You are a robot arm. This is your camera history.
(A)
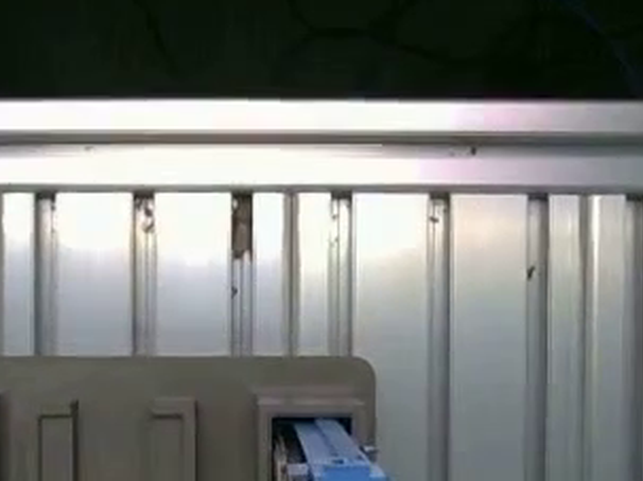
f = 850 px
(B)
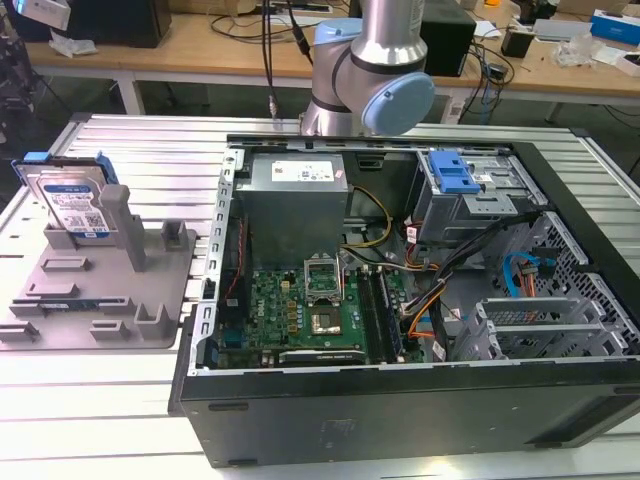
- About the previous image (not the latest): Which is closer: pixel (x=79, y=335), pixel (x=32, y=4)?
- I'd say pixel (x=79, y=335).
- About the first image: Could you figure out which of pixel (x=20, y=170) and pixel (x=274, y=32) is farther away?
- My answer is pixel (x=274, y=32).
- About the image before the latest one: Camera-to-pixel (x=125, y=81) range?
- The depth is 115.8 centimetres.
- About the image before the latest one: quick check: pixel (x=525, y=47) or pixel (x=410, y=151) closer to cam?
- That's pixel (x=410, y=151).
